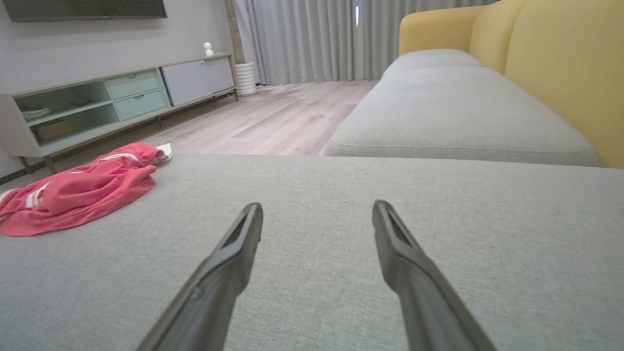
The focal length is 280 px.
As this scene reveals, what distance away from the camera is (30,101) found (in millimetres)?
1670

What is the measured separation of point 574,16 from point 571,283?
0.868 meters

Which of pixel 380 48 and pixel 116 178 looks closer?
pixel 116 178

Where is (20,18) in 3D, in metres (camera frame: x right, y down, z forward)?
(-1.749, -0.945, 1.587)

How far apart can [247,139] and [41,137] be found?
1284 mm

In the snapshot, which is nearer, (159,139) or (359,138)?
(359,138)

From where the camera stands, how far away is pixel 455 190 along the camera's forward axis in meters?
0.318

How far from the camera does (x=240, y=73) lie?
128.56 inches

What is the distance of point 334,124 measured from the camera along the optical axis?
197.4 cm

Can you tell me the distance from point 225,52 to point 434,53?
2445 millimetres

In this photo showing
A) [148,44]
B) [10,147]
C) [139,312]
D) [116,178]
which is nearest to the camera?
[139,312]

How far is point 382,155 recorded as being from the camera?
2.009 ft

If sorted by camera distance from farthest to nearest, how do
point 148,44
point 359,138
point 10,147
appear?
point 148,44
point 10,147
point 359,138

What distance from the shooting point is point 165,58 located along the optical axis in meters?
2.649

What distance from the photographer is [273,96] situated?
3.172 metres

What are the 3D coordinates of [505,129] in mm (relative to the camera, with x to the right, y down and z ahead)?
(400, -94, 561)

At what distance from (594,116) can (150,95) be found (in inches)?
98.61

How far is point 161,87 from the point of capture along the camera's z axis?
7.366ft

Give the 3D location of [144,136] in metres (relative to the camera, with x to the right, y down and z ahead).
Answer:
(-1.341, -0.312, 2.205)

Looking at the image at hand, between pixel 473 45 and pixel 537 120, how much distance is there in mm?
1943

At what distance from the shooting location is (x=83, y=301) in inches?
9.41

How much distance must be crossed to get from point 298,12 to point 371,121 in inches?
136.46

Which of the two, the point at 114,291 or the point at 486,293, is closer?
the point at 486,293
